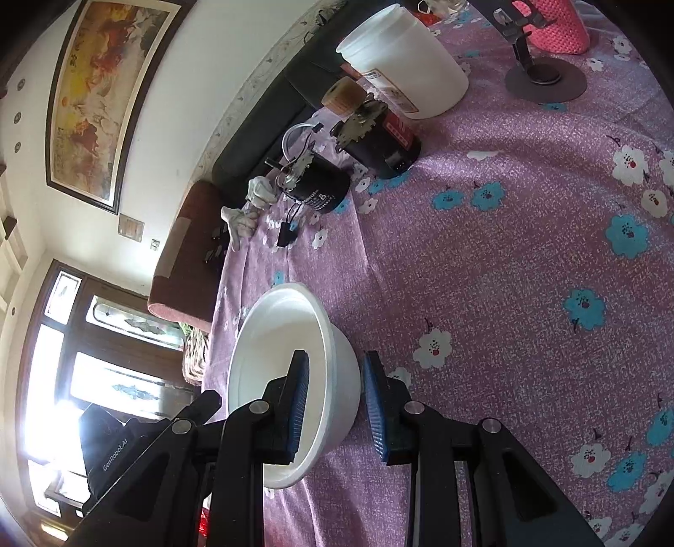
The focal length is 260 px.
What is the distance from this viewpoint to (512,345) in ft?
0.35

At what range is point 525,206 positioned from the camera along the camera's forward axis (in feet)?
0.37

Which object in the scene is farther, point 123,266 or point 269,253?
point 123,266

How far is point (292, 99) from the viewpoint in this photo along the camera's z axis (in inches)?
39.85

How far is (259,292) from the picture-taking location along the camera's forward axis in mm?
360

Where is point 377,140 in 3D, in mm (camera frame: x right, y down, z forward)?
(36, -121, 182)

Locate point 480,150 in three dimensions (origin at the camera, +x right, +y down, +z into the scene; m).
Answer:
(0.106, -0.101, 0.143)

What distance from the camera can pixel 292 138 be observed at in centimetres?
27.5

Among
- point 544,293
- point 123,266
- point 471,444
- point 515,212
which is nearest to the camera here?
point 471,444

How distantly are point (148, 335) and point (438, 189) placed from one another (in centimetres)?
346.3

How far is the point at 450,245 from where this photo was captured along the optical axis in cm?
15.0

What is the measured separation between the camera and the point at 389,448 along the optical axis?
6.6 cm

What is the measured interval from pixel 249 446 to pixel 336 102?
0.22 metres

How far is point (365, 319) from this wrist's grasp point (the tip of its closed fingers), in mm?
64

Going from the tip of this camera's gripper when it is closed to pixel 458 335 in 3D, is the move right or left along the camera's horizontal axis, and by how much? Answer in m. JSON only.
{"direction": "right", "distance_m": 0.069}

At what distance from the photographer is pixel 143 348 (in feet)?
8.04

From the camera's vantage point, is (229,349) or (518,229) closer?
(518,229)

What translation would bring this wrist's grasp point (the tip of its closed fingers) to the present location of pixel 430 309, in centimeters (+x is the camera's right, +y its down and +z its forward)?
(5.9, -2.5, 2.1)

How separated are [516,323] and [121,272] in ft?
11.59

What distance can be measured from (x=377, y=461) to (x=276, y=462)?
0.10 meters

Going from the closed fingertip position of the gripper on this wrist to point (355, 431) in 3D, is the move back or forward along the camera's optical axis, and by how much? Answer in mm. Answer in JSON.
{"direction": "forward", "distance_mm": 31}

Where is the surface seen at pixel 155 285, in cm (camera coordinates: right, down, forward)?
(-94.1, -2.9, 114.4)

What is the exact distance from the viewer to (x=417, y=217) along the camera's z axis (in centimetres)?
17.7

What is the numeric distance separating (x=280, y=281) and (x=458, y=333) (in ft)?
0.77

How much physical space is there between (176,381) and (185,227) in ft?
7.17

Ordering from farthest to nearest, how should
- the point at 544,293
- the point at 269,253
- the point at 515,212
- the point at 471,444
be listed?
1. the point at 269,253
2. the point at 515,212
3. the point at 544,293
4. the point at 471,444

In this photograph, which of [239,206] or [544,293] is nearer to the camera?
[544,293]
